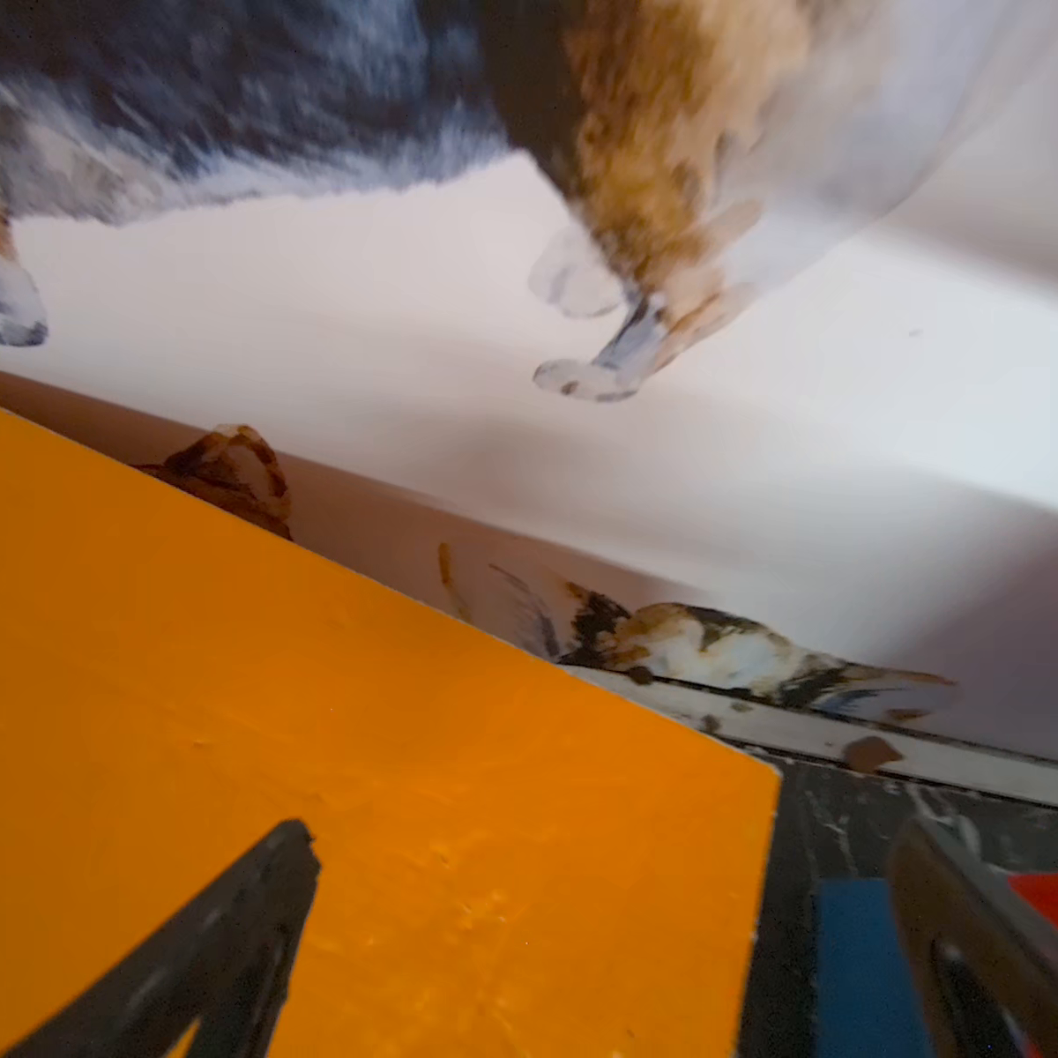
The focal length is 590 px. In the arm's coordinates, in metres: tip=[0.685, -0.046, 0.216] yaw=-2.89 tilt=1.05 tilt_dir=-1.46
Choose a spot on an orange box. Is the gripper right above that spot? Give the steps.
Orange box: pixel (83, 681)
Spot straight below the gripper: (540, 878)
Error right in the image ~ -0.125 m
Error up in the image ~ 0.041 m
Image right, in the arm's axes = (cos(yaw), sin(yaw)) = (cos(-2.89), sin(-2.89)) = (-0.969, -0.249)
Image up, in the arm's axes = (-sin(yaw), cos(yaw)) = (0.249, -0.969)
Move = error right * image right + error up * image up = -0.125 * (-0.969, -0.249) + 0.041 * (0.249, -0.969) = (0.131, -0.009) m
Goal = tip + move = (0.685, -0.046) + (0.131, -0.009) = (0.816, -0.055) m
Length of the move = sqrt(0.131**2 + (-0.009)**2) = 0.131 m
Lined up (within 0.02 m)? 0.131 >= 0.02, so no
